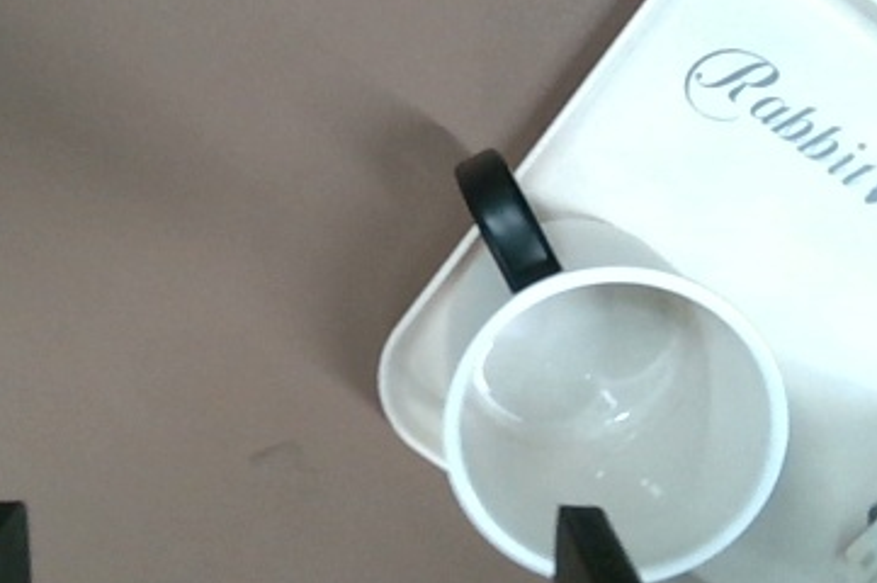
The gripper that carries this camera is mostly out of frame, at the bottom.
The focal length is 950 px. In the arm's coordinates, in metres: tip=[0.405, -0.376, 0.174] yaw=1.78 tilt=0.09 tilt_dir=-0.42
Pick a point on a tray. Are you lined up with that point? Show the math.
Tray: pixel (776, 132)
Where the gripper would land: (349, 293)
Offset right in the picture ≈ 0.149 m
Offset up in the picture ≈ 0.057 m
Picture right, in the arm's axes = (cos(yaw), sin(yaw)) = (cos(1.78), sin(1.78)) = (-0.208, 0.978)
Picture up, in the arm's axes = (-sin(yaw), cos(yaw)) = (-0.978, -0.208)
Move = offset right × picture right + offset up × picture up = 0.149 × (-0.208, 0.978) + 0.057 × (-0.978, -0.208) = (-0.087, 0.134) m
New position = tip + move = (0.405, -0.376) + (-0.087, 0.134) = (0.318, -0.242) m
Length of the move = √((-0.087)² + 0.134²) = 0.160 m
Lined up (within 0.02 m)? 0.160 ≥ 0.02, so no
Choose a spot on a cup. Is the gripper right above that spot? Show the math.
Cup: pixel (615, 389)
Where the gripper would land: (349, 293)
Offset right in the picture ≈ 0.096 m
Offset up in the picture ≈ -0.035 m
Picture right, in the arm's axes = (cos(yaw), sin(yaw)) = (cos(1.78), sin(1.78)) = (-0.208, 0.978)
Picture up, in the arm's axes = (-sin(yaw), cos(yaw)) = (-0.978, -0.208)
Move = offset right × picture right + offset up × picture up = 0.096 × (-0.208, 0.978) + (-0.035) × (-0.978, -0.208) = (0.014, 0.101) m
New position = tip + move = (0.405, -0.376) + (0.014, 0.101) = (0.419, -0.275) m
Length of the move = √(0.014² + 0.101²) = 0.102 m
Lined up (within 0.02 m)? 0.102 ≥ 0.02, so no
